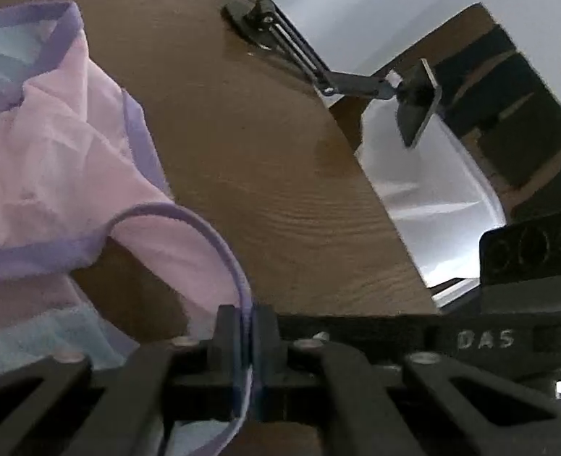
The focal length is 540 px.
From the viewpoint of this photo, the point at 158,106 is 29.0 cm away.
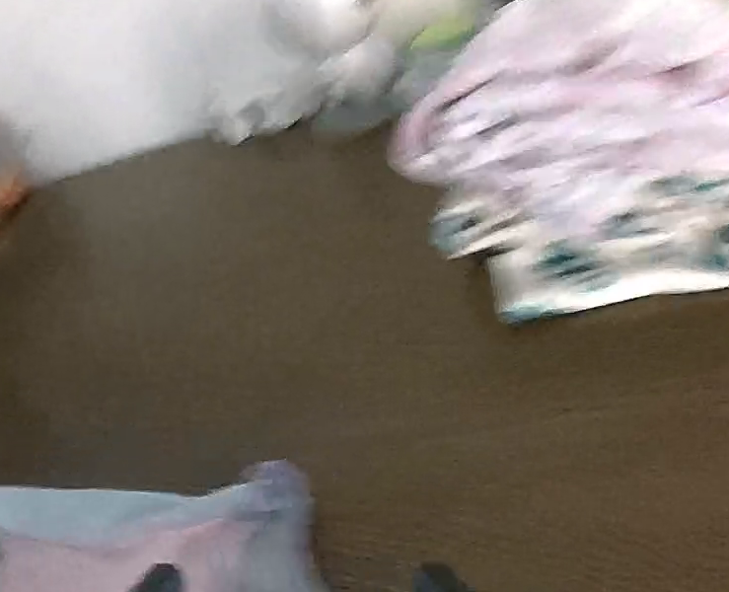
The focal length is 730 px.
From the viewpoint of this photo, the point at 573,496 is 22.9 cm away.
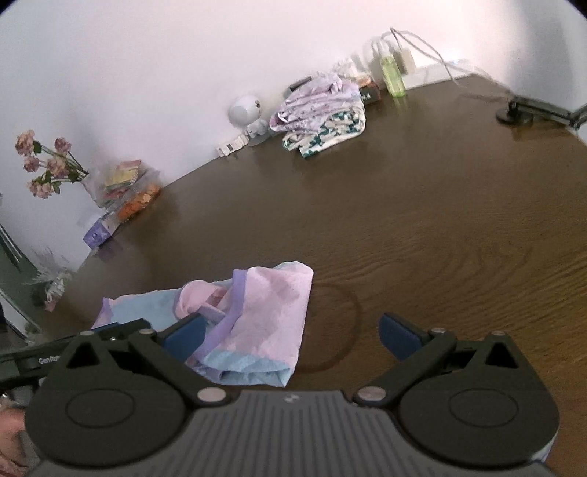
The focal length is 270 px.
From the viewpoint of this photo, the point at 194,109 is 68.0 cm away.
